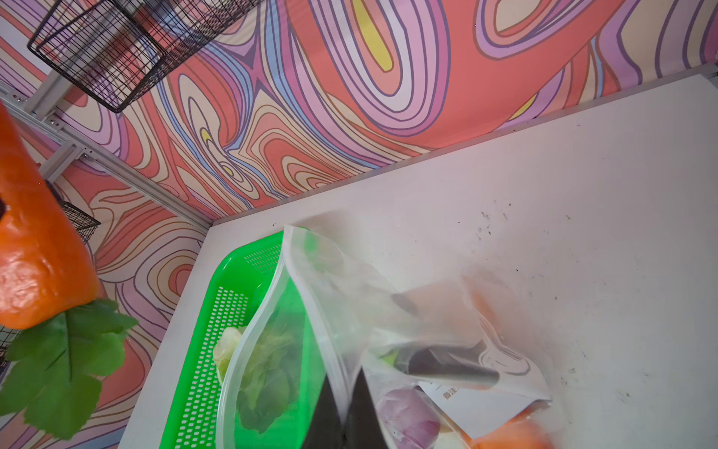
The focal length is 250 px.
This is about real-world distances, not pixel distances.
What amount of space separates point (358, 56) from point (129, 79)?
43.2 centimetres

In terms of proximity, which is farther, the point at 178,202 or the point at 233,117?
the point at 178,202

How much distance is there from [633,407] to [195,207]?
3.333 feet

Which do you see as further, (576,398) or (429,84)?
(429,84)

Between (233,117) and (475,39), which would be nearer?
(475,39)

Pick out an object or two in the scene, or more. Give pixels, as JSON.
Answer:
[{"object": "zip-top bag", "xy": [350, 296]}, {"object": "dark eggplant", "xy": [442, 365]}]

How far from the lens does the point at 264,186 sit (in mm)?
723

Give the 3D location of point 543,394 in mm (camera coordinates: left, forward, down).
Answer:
(-215, 270, 172)

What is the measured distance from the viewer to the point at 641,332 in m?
0.264

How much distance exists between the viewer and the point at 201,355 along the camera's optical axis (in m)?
0.456

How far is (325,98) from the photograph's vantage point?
50.1cm

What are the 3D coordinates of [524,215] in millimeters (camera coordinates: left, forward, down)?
(-271, 379, -12)

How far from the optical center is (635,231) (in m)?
0.306

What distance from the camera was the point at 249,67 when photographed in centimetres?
47.5

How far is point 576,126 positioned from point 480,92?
0.158 meters

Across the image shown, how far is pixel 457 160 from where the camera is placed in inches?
19.36

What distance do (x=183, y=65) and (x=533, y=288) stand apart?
0.689m

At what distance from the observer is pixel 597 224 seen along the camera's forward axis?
0.329 metres
